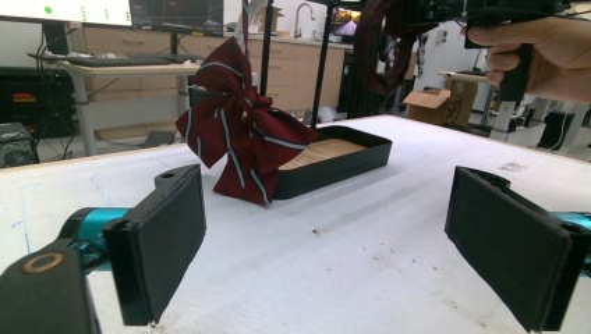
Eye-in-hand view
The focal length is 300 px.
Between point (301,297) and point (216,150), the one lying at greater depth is point (216,150).
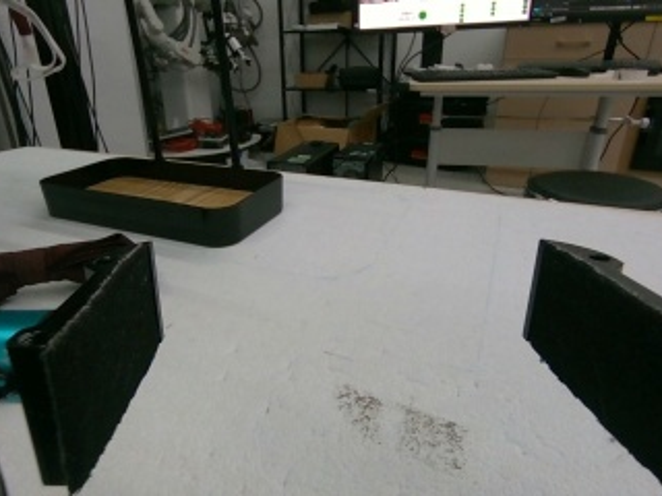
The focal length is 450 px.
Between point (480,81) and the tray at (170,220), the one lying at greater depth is point (480,81).
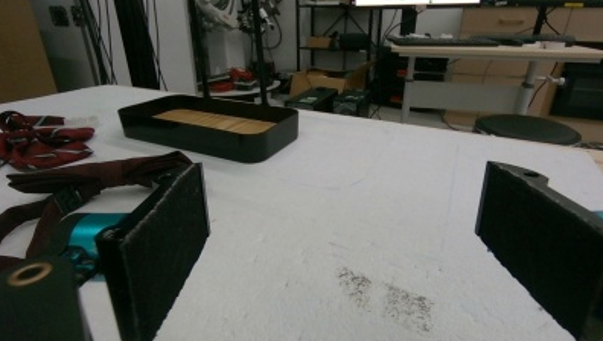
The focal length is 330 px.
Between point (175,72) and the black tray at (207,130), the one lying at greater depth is point (175,72).
